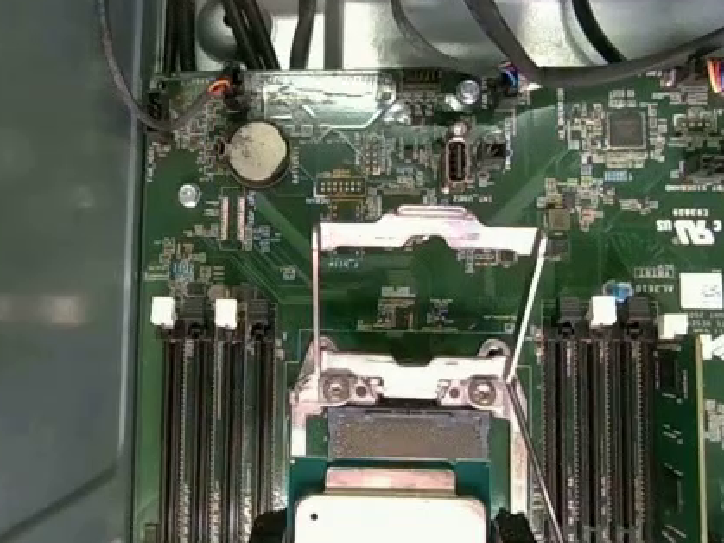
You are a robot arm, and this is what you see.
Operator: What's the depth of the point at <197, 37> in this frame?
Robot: 25.1 cm.
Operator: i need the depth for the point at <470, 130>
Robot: 23.3 cm.
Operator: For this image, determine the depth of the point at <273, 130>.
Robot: 22.7 cm.
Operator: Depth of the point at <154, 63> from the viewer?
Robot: 24.2 cm.
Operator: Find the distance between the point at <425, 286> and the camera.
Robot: 22.9 cm.
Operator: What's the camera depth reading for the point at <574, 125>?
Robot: 23.4 cm.
